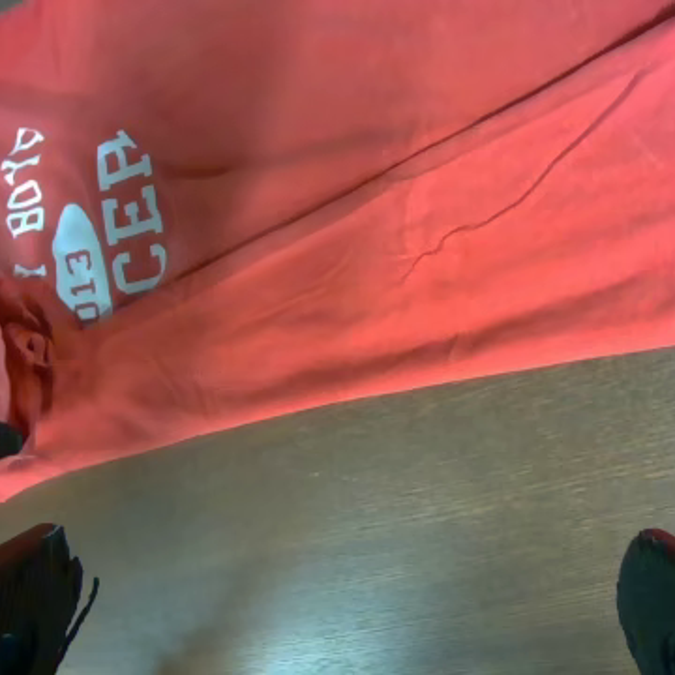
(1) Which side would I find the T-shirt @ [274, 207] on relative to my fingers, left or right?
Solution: left
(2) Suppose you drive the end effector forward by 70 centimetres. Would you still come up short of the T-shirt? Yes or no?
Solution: no
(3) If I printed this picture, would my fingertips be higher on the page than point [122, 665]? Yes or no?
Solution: yes
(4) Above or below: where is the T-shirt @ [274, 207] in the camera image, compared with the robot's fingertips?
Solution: above
